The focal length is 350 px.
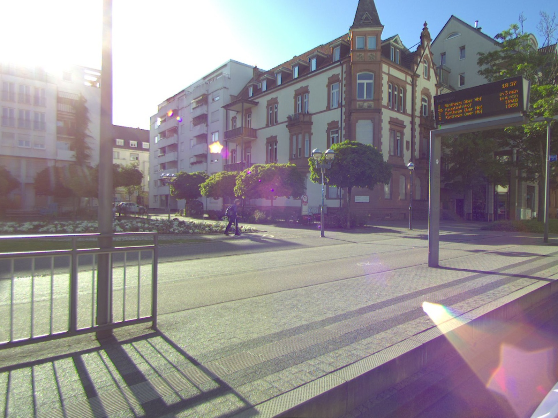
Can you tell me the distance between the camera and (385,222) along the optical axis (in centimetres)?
2535

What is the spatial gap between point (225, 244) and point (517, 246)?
9.47m

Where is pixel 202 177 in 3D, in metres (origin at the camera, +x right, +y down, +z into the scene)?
(-8.73, -3.48, 39.89)

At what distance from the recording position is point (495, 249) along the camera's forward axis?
968 centimetres

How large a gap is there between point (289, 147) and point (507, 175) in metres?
20.1

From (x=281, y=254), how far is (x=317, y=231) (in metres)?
7.53

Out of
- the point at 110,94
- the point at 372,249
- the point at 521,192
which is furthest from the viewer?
the point at 521,192

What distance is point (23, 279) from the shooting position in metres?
7.03

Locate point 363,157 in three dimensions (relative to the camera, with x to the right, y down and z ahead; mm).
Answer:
(4680, -2759, 18936)

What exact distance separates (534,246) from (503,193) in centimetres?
3566

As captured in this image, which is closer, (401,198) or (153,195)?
(401,198)

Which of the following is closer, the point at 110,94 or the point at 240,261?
the point at 110,94

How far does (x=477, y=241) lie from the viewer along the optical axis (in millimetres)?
12332

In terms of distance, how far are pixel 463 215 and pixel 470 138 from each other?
7571mm

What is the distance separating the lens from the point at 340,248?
1113 centimetres

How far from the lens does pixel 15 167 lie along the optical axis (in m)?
42.4

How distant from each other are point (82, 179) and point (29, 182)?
21.4 meters

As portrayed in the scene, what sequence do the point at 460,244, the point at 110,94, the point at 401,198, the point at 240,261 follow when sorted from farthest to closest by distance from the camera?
the point at 401,198
the point at 460,244
the point at 240,261
the point at 110,94

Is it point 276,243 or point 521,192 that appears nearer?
point 276,243

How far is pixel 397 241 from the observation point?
43.5 ft

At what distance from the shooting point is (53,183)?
38.8 meters

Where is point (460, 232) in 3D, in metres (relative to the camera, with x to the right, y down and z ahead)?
(9.57, 1.17, 17.78)

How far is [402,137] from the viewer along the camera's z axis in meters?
31.2
